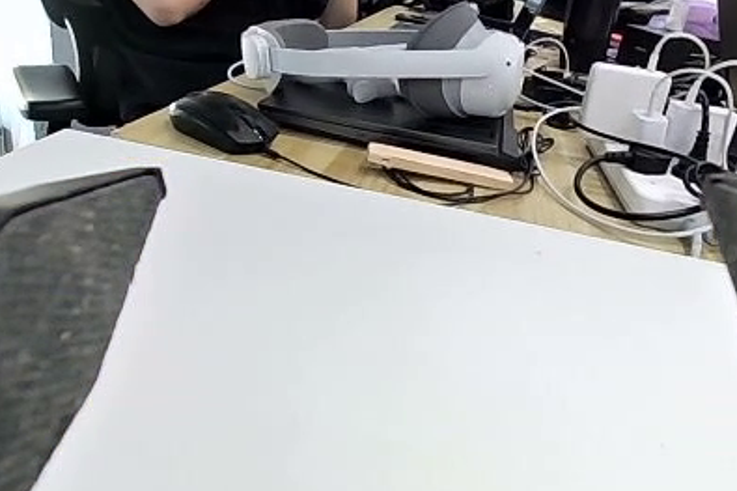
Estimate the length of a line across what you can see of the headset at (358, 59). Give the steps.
True span ≈ 28.3 cm
Edges: (243, 59), (523, 59)
Span in the image = 523 - 243 = 280 px
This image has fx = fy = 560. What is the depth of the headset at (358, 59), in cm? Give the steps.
Depth = focal length * true span / span in the image = 560 * 28.3 / 280 = 56.6 cm
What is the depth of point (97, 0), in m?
0.937
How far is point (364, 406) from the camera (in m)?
0.257
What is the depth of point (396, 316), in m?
0.319
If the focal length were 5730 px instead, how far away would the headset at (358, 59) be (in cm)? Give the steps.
Depth = focal length * true span / span in the image = 5730 * 28.3 / 280 = 579.1 cm
